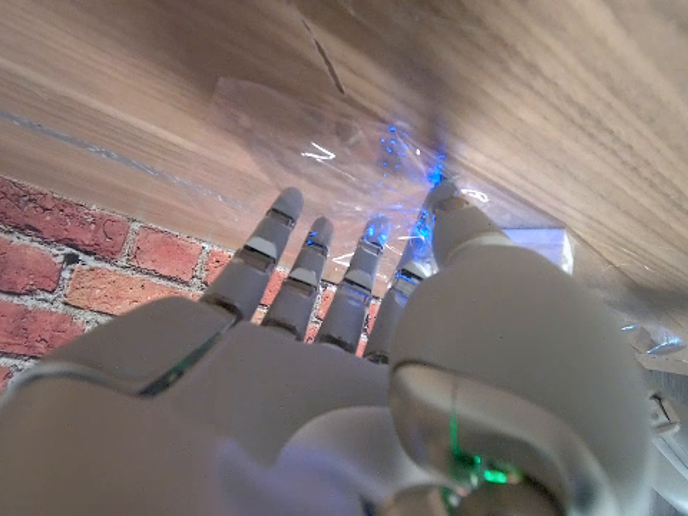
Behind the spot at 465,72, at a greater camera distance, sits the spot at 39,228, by 33.8 cm.
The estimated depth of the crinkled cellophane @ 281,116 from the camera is 13.9 cm.
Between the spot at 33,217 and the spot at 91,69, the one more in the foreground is the spot at 91,69.
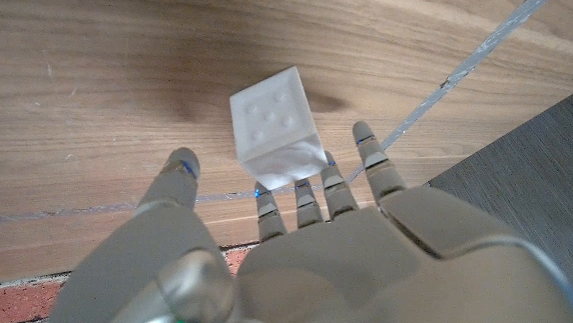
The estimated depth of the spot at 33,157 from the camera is 17.2 cm.
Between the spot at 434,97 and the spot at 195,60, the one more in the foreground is the spot at 195,60.
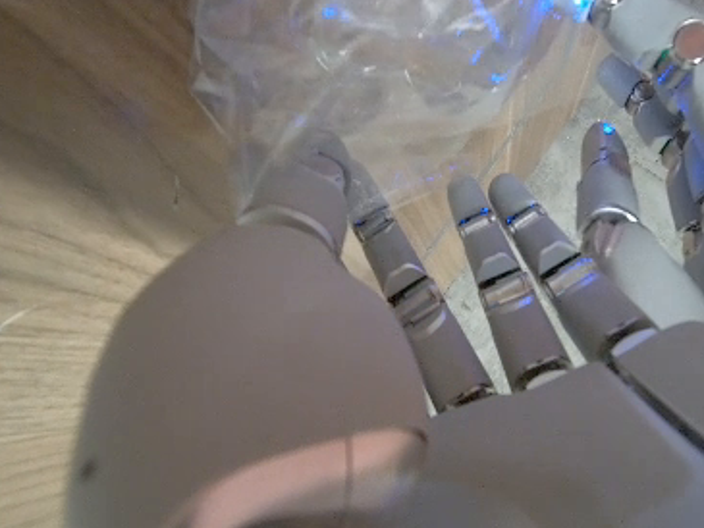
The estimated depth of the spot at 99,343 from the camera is 15.6 cm.
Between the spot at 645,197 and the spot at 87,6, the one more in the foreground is the spot at 87,6.
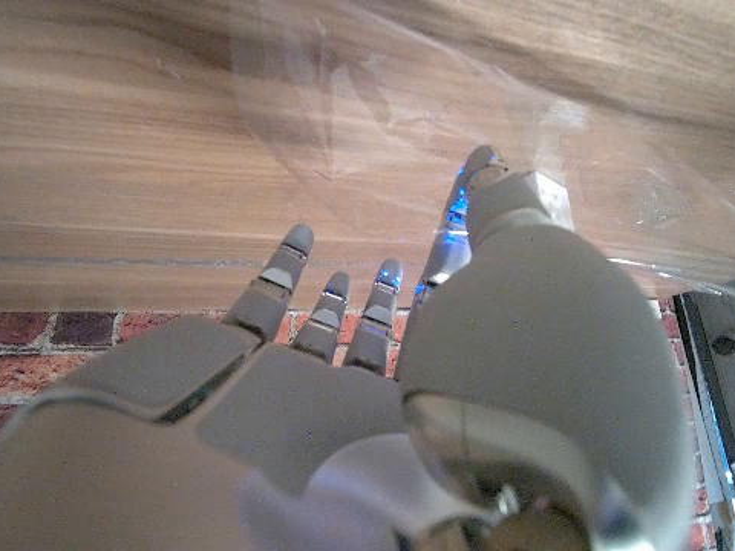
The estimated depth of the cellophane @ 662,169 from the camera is 25.8 cm.
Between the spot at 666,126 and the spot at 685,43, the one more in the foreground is the spot at 685,43.
